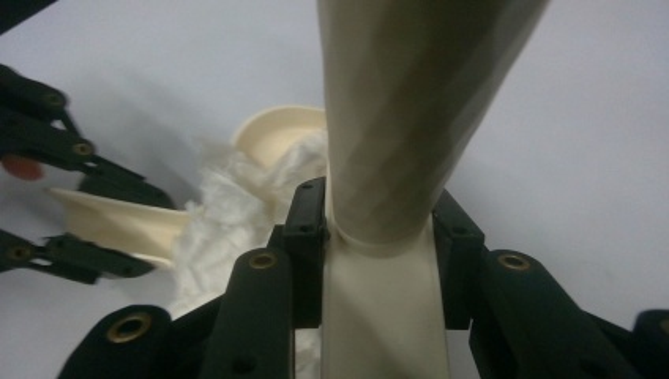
Depth reading at the cream brush handle at x=403, y=101, in m?
0.043
Estimate the true distance between the cream brush handle at x=403, y=101 and the spot at x=340, y=324. Use m.
0.050
How much distance separates the camera from the spot at x=340, y=324, in m?
0.073
The spot at x=620, y=278 is how far from the camera, in m?
0.160
